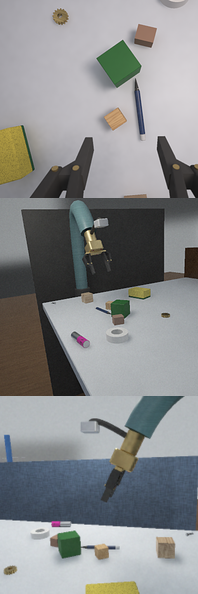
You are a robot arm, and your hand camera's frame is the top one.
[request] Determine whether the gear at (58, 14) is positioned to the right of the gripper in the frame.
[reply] no
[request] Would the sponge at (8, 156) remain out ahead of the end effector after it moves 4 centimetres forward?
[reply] yes
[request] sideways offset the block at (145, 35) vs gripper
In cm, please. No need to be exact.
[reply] right by 4
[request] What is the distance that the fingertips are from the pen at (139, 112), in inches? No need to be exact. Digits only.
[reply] 6
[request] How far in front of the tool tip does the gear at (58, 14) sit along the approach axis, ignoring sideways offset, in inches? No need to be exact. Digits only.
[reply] 9
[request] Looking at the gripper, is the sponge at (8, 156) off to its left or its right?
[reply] left
